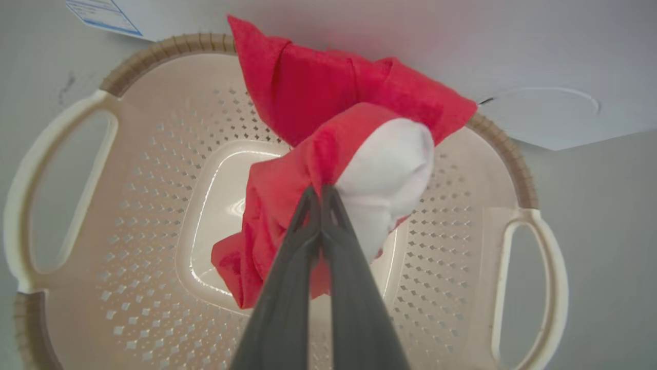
Looking at this photo, what's the depth of the surface at (549, 19) (mm)?
Roughly 151mm.
Could you estimate how far the surface at (269, 109) is from the camera (mm)?
Roughly 187mm.
Give an estimate of the distance between the surface at (46, 163) and the surface at (283, 133). (in mm)
Roughly 143mm.
